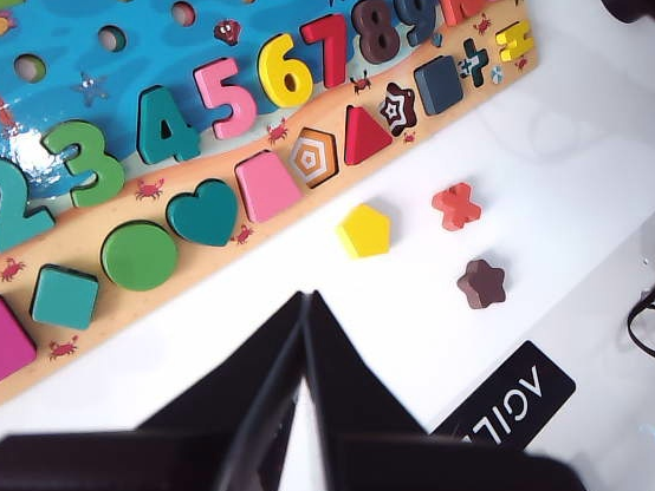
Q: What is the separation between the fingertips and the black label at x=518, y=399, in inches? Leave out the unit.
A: 13.6
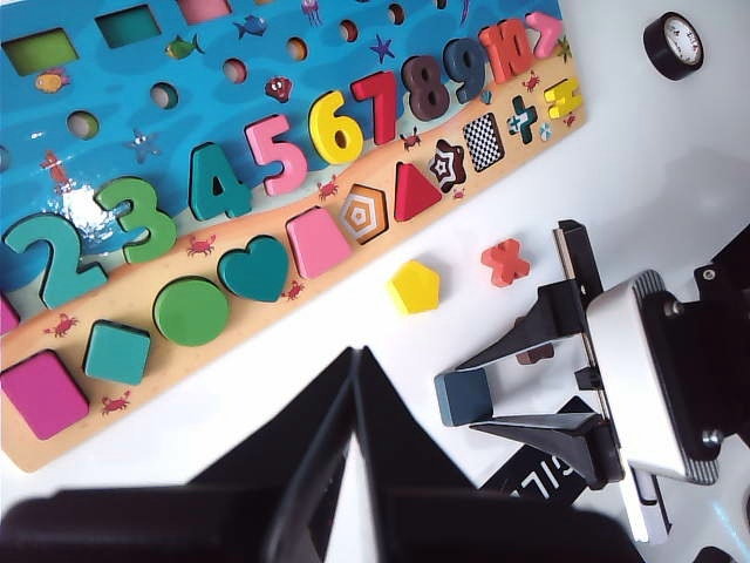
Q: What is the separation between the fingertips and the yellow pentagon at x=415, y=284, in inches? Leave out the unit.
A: 7.8
